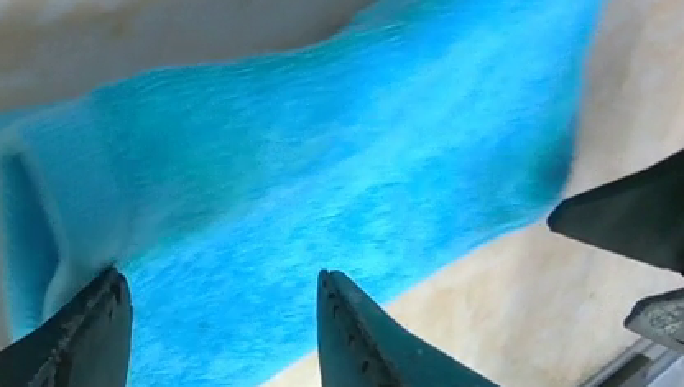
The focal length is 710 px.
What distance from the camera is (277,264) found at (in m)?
0.201

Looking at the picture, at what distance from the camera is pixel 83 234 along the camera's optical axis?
141 millimetres

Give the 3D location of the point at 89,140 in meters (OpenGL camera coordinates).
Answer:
(-0.052, 0.011, -0.141)

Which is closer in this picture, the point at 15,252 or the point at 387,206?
the point at 15,252

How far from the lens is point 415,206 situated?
0.791 ft

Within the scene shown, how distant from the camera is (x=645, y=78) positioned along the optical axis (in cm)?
40.3

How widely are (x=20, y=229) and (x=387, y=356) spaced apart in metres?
0.087

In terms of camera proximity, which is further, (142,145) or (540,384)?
(540,384)

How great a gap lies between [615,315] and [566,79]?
1.005ft

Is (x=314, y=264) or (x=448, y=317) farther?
(x=448, y=317)

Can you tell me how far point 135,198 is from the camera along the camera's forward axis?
0.150 meters

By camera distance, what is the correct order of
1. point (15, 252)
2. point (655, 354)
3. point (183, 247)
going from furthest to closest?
point (655, 354) → point (183, 247) → point (15, 252)

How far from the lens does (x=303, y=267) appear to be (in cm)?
21.1

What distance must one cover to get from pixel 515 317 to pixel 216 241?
0.260 m

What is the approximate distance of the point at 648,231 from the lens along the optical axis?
30.6 cm

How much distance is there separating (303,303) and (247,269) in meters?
0.032

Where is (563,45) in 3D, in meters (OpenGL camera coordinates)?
(0.077, 0.052, -0.268)

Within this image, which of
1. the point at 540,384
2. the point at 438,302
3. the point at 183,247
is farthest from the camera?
the point at 540,384

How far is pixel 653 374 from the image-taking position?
68.3cm

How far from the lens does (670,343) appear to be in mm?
256

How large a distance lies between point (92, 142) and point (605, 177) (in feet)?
1.110

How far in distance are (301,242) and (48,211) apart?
8.4 cm

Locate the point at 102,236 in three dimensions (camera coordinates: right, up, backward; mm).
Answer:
(-51, -9, -145)
